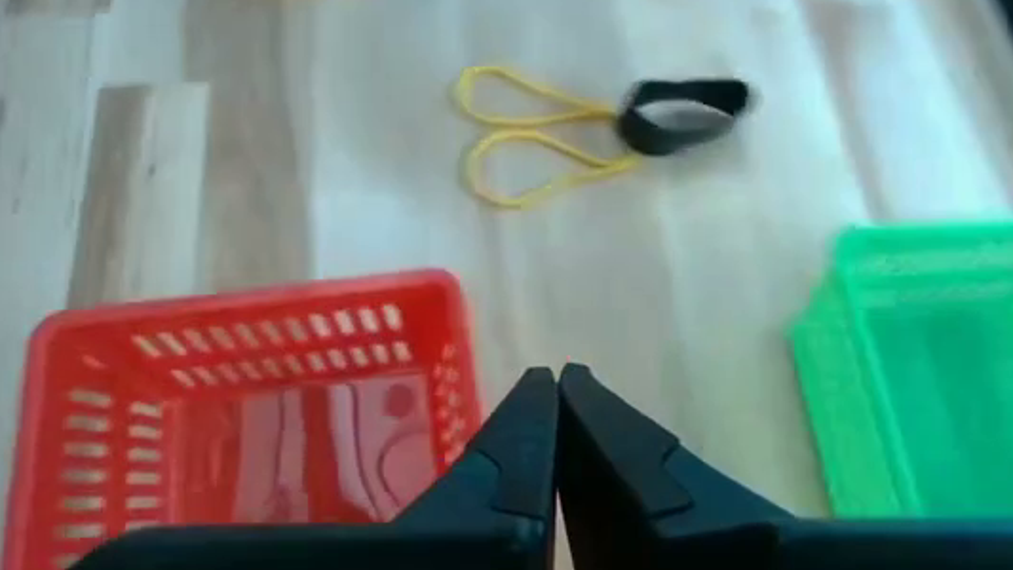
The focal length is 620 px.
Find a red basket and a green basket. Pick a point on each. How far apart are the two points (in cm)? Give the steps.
Red basket: at (162, 379), depth ≈ 19.3 cm
Green basket: at (943, 335), depth ≈ 22.8 cm
Difference in the image plane ≈ 27.1 cm
Depth difference = 22.8 - 19.3 = 3.5 cm
Straight-line distance = sqrt(difference in the image plane^2 + depth difference^2) = sqrt(27.1^2 + 3.5^2) = 27.3 cm
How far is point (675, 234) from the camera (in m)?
0.241
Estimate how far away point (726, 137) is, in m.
0.258
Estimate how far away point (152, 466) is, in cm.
19.2
